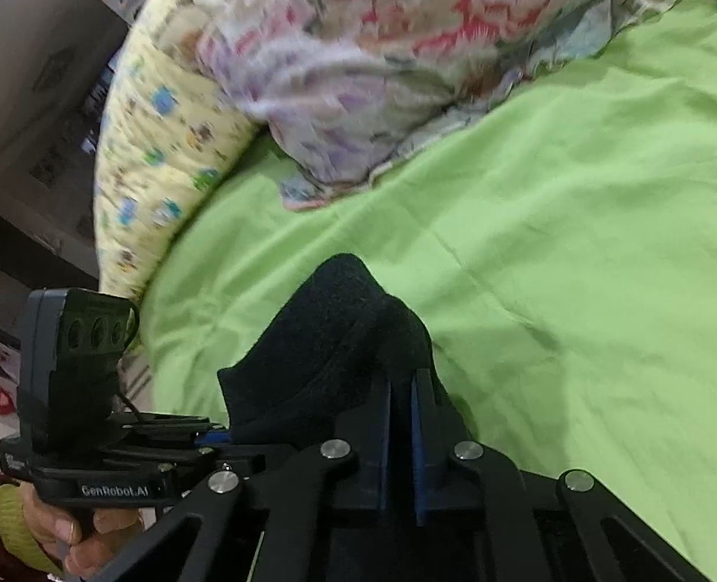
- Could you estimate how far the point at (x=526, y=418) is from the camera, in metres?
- 0.145 metres.
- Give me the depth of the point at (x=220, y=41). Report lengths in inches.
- 9.3 inches.
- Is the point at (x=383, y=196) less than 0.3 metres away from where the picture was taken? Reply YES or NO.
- YES.
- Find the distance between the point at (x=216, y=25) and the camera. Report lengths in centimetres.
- 23.4 centimetres.
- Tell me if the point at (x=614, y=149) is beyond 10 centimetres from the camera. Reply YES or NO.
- YES.
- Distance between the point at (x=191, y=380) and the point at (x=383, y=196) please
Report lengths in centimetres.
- 26.5 centimetres.
